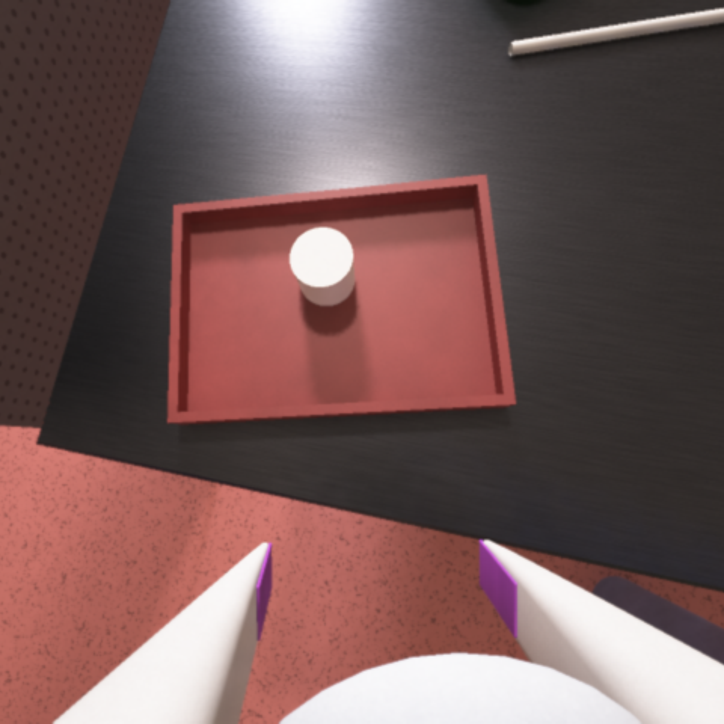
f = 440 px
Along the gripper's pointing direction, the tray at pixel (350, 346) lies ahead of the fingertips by 0.06 meters.
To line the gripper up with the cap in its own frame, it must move 0.10 meters up.
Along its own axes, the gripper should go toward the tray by 0.00 meters left and 0.07 meters up.
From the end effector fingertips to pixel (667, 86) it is 0.26 meters.
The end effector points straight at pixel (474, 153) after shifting 0.06 meters right and 0.16 meters up.
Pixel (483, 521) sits 0.07 meters from the gripper's fingertips.
